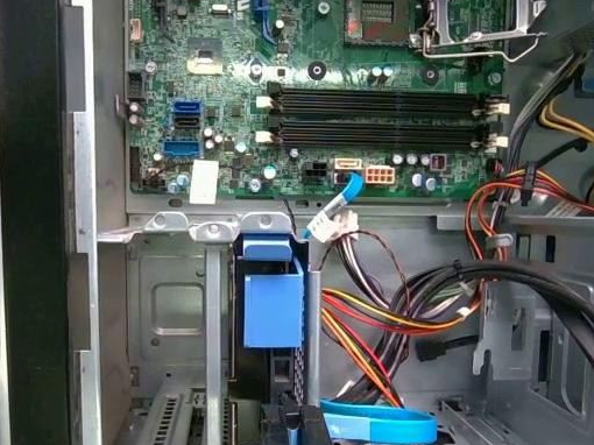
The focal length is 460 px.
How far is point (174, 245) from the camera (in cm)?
31.3
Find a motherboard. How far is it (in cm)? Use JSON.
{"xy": [284, 73], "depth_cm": 29.3}
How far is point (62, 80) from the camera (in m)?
0.139
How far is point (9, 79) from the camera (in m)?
0.135
